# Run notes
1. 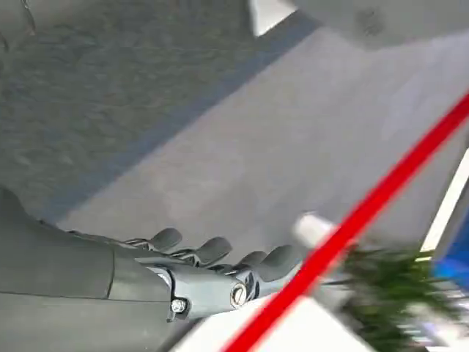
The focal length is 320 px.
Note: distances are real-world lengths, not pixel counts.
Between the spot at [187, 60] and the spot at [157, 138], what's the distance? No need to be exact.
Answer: 309 millimeters
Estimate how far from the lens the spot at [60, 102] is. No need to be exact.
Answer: 899 millimeters
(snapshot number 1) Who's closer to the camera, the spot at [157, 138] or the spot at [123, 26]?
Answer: The spot at [123, 26]
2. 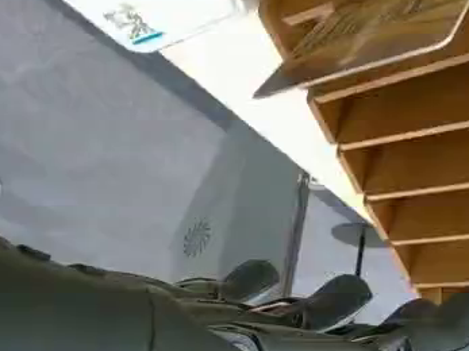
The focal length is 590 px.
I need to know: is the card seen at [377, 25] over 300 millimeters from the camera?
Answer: Nope
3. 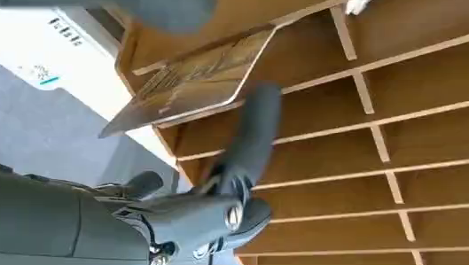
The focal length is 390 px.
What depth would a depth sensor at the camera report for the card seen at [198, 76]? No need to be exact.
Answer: 140 millimeters
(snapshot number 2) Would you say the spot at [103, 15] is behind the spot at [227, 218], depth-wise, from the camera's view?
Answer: Nope
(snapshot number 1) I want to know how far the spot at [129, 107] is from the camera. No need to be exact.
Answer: 1064 millimeters
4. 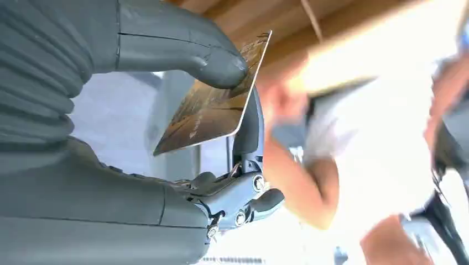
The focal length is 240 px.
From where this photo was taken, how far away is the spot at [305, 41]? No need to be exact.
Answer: 219 millimeters
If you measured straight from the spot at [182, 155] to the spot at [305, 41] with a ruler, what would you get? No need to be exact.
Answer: 1189 millimeters
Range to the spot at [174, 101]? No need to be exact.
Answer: 1378 millimeters
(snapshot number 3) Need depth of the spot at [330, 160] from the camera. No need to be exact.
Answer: 192 millimeters
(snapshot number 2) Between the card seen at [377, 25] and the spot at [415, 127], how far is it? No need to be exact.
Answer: 62 millimeters
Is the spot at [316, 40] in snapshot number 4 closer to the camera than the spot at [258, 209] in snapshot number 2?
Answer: Yep
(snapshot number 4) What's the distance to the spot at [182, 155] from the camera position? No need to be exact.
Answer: 1336 millimeters
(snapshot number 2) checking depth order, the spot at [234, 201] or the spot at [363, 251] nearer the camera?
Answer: The spot at [234, 201]
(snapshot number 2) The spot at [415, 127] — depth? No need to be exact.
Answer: 204 millimeters
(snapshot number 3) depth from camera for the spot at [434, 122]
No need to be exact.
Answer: 180 millimeters
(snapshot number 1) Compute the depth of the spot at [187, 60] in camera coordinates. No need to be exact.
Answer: 1155 millimeters
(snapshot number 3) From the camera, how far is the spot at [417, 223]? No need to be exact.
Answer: 210 millimeters
